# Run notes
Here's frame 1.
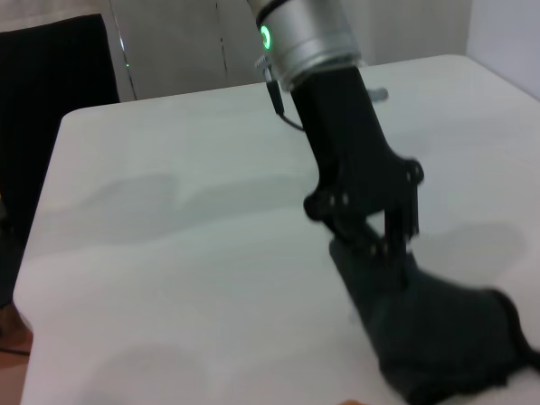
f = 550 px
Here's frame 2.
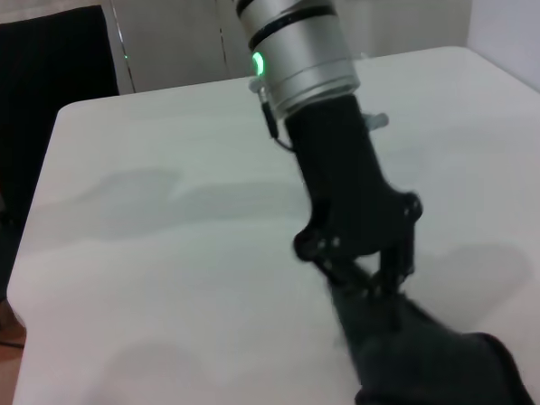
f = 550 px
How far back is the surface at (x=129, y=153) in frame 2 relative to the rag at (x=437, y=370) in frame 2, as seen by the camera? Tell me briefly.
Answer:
The surface at (x=129, y=153) in frame 2 is farther by 32.2 centimeters.
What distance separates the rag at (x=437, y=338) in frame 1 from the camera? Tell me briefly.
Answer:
That's 34.9 centimeters.
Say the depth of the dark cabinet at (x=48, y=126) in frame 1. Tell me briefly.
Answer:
Its depth is about 134.4 centimeters.
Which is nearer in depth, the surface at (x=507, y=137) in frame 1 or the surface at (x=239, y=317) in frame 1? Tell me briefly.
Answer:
I'd say the surface at (x=239, y=317) in frame 1.
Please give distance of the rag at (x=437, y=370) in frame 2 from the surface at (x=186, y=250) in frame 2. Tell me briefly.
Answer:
Roughly 24.1 centimeters in a straight line.
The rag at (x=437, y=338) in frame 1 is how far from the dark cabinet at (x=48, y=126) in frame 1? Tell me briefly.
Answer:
My estimate is 121.4 centimeters.
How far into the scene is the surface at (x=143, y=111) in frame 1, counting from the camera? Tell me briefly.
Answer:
Approximately 72.5 centimeters.
